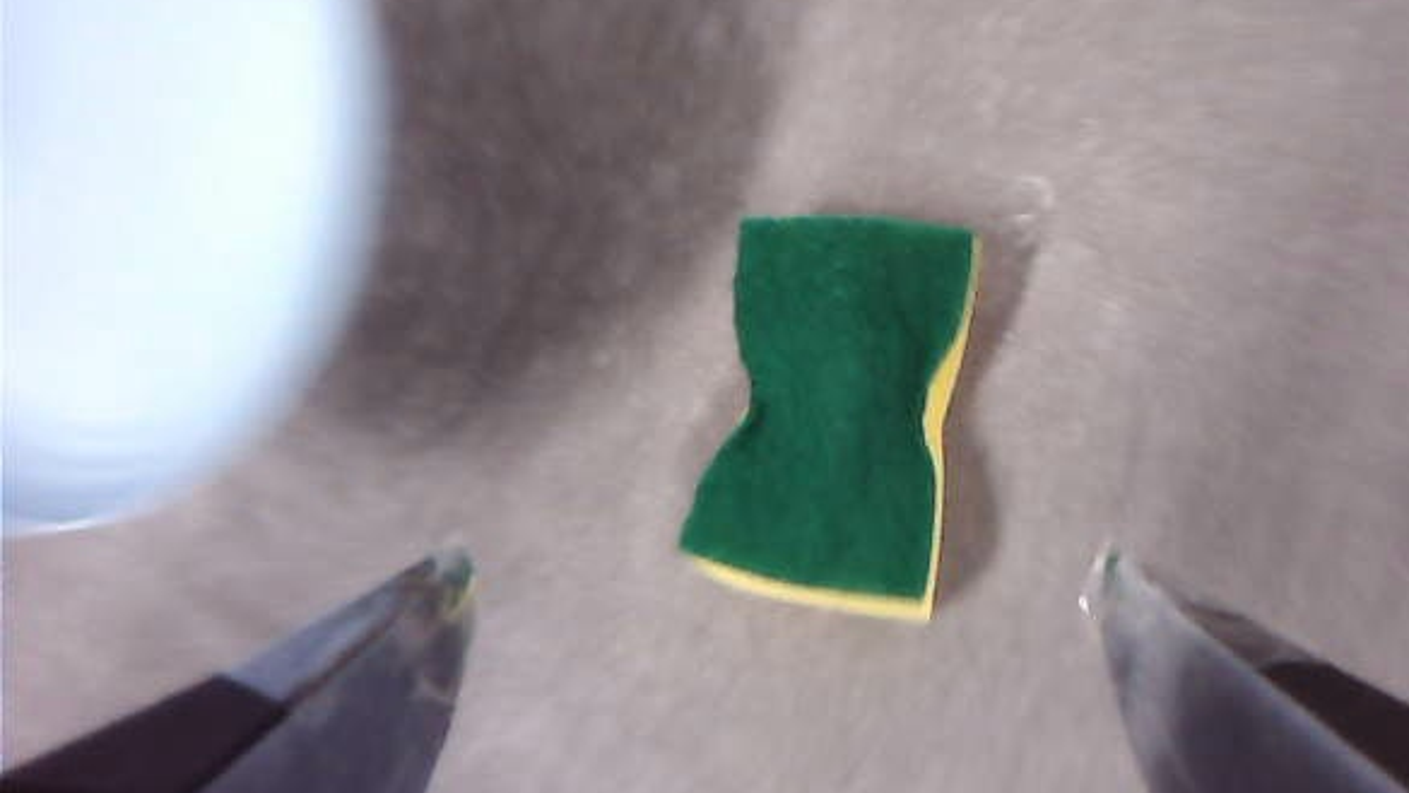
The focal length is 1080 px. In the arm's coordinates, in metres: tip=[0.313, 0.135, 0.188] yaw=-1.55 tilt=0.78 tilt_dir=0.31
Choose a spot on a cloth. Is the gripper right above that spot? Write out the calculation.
Cloth: at (836, 413)
Going straight down, the gripper lands at: (969, 721)
Error right in the picture ≈ -0.026 m
Error up in the picture ≈ 0.074 m
Picture right, in the arm's axes = (cos(yaw), sin(yaw)) = (cos(-1.55), sin(-1.55)) = (0.021, -1.000)
Picture up, in the arm's axes = (-sin(yaw), cos(yaw)) = (1.000, 0.021)
Move = error right × picture right + error up × picture up = -0.026 × (0.021, -1.000) + 0.074 × (1.000, 0.021) = (0.073, 0.028) m
Goal = tip + move = (0.313, 0.135) + (0.073, 0.028) = (0.386, 0.163) m
Distance to move = √(0.073² + 0.028²) = 0.078 m
Lined up (within 0.02 m)? 0.078 ≥ 0.02, so no
